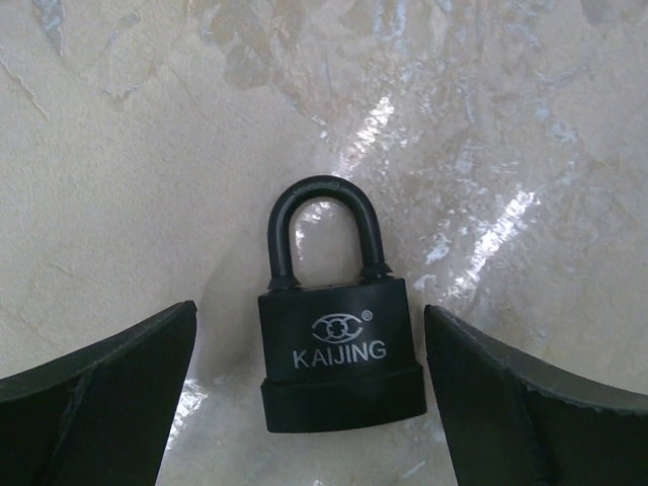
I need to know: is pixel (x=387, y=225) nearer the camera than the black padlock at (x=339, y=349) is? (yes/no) No
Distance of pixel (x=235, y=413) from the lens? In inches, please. 6.3
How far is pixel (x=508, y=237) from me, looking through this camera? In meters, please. 0.157
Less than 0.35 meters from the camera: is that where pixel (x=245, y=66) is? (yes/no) Yes
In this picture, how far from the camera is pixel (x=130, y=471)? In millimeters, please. 97
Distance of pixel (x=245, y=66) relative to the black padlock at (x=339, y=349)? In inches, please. 4.5
